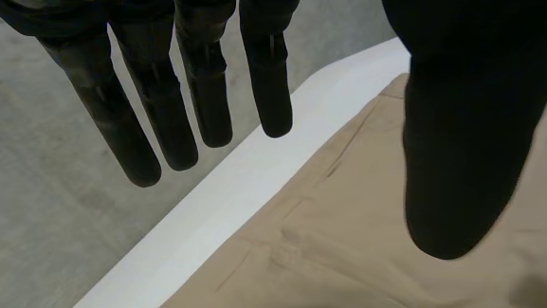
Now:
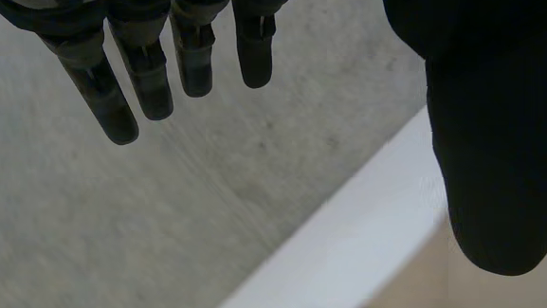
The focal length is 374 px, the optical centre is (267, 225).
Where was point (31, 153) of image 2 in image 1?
out of view
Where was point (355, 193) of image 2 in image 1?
[198, 201]
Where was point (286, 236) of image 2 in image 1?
[134, 240]
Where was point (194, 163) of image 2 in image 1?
[30, 170]
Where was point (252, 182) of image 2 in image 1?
[97, 189]
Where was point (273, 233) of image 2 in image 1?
[121, 238]
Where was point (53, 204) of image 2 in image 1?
out of view
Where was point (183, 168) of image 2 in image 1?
[16, 175]
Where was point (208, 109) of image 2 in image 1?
[44, 114]
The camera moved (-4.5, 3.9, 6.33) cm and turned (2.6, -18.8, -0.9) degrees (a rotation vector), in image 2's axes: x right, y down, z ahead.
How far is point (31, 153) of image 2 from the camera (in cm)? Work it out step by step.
Same point in image 1: out of view, so can't triangulate
Estimated depth ≈ 51.7 cm
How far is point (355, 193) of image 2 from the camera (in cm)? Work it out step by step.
Same point in image 1: (198, 201)
Lens distortion: small
Corrected for the turn = (198, 201) rotated by (-2.6, 18.8, 0.9) degrees = (322, 218)
Shift in x = 322 - 355 = -33 px
Pixels from centre = 322 - 267 = 55 px
Depth = (focal length × move right - pixels from centre × move ahead) / shift = (374 × (-4.5) - 55 × 6.33) / (-33) = (-1683 - 348.15) / (-33) = -2031.15 / (-33) = 61.6 cm
